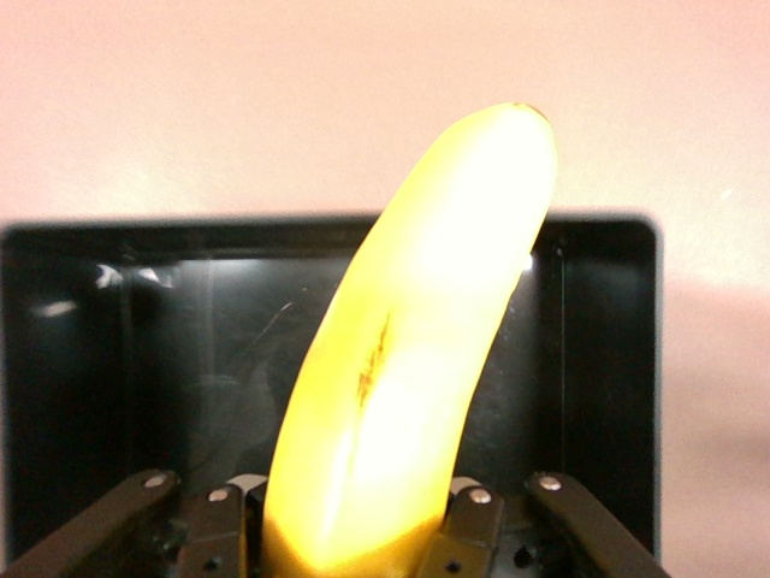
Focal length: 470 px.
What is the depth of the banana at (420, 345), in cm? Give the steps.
Actual size ≈ 3.8 cm
Opposite edges: (326, 313), (482, 367)
Size in pixels = √((482 − 326)² + (367 − 313)²) = 165 px
Depth = focal length × actual size ÷ size in pixels = 470 × 3.8 ÷ 165 = 10.8 cm
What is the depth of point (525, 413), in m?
0.32
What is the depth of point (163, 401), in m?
0.32
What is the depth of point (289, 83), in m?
0.31
